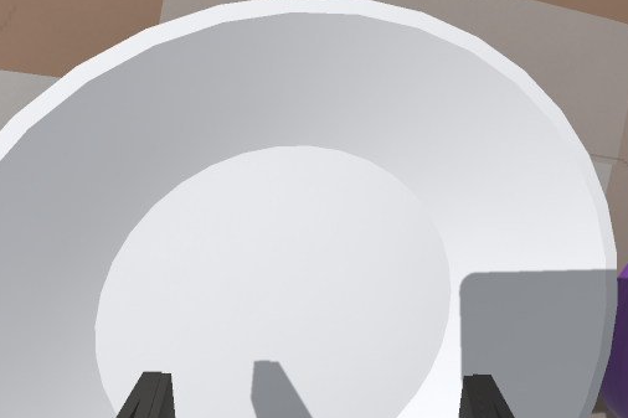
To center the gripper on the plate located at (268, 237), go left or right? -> left
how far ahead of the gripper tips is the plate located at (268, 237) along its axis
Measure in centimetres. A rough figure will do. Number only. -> 4
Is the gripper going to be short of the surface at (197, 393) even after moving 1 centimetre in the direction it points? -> yes
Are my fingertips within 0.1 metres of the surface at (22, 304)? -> yes
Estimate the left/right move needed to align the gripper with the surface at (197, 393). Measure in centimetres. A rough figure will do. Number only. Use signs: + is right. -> -3
